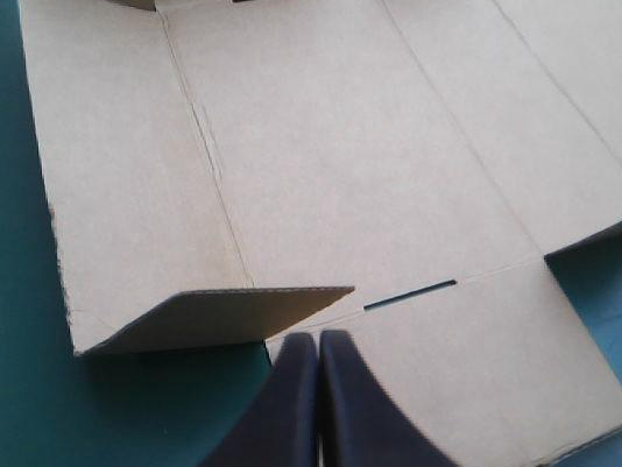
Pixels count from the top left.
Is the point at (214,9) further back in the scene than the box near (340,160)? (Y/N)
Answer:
Y
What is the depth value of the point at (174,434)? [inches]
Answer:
11.2 inches
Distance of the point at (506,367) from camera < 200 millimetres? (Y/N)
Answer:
N
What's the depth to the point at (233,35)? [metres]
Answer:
0.430 metres
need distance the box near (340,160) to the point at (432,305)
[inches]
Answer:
4.5 inches
